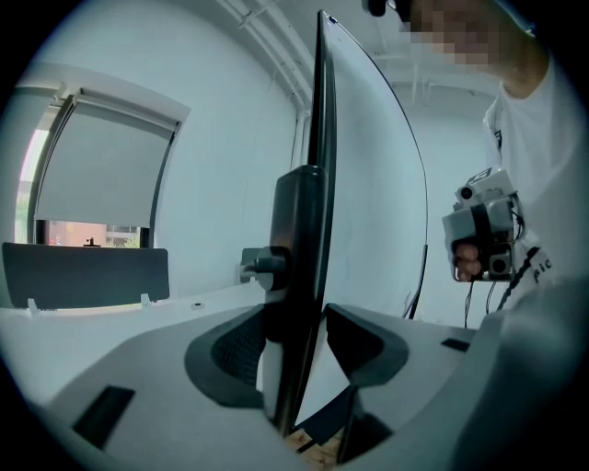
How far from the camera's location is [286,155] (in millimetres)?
1336

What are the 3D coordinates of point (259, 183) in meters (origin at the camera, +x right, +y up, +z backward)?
(-0.280, 0.417, -1.057)

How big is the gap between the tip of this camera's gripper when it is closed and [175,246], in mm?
760

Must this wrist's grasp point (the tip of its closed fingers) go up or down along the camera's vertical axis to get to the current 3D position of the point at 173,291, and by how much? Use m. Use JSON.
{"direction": "down", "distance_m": 0.223}

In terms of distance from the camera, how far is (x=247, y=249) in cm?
91.1

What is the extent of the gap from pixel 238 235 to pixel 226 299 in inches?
16.96

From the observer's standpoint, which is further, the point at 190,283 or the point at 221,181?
the point at 221,181

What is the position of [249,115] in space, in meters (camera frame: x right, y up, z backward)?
(-0.353, 0.942, -0.858)

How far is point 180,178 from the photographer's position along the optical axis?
0.56 meters

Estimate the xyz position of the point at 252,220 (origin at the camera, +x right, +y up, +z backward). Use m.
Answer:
(-0.322, 0.115, -1.025)

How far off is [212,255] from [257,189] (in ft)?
1.96

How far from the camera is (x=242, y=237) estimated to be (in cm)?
94.9

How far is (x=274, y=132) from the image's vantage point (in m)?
1.13

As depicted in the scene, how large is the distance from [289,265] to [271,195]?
47.14 inches

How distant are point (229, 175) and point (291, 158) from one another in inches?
33.72

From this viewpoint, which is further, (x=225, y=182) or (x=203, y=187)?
(x=225, y=182)

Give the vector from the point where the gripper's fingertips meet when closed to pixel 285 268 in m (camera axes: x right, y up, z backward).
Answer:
(-0.013, 0.036, 0.036)

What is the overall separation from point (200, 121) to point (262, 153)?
54.7 cm

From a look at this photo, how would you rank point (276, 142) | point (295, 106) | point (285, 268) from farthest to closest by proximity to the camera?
1. point (295, 106)
2. point (276, 142)
3. point (285, 268)

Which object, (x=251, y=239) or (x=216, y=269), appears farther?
(x=251, y=239)

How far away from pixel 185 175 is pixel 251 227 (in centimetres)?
56.4

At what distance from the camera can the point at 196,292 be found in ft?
2.13

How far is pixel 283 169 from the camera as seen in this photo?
1.32 metres

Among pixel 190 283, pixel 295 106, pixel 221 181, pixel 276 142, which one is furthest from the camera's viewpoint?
pixel 295 106

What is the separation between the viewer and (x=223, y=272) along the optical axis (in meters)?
0.82

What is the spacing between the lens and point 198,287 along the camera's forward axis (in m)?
0.67

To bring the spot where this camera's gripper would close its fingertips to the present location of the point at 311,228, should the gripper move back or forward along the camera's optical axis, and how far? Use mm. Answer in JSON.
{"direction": "back", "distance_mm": 36}
